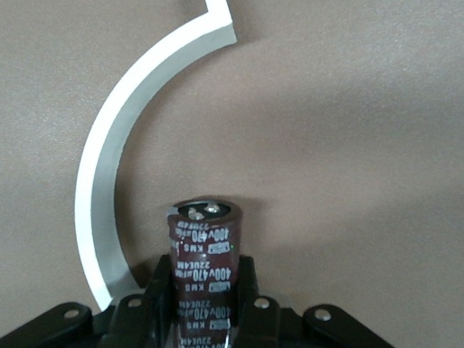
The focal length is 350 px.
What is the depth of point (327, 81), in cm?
15.1
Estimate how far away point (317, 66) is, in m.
0.151
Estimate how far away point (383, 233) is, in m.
0.157
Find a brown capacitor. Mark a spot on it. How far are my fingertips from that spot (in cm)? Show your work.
Where the fingertips would meet: at (206, 289), depth ≈ 16.4 cm
Brown capacitor: at (203, 224), depth ≈ 12.6 cm
Ahead = object depth − fingertip depth = 12.6 − 16.4 = -3.8 cm
Right of the fingertips ≈ 0.2 cm
Down from the fingertips ≈ -3.8 cm
Total distance = √(ahead² + right² + down²) = √((-3.8)² + 0.2² + (-3.8)²) = 5.4 cm
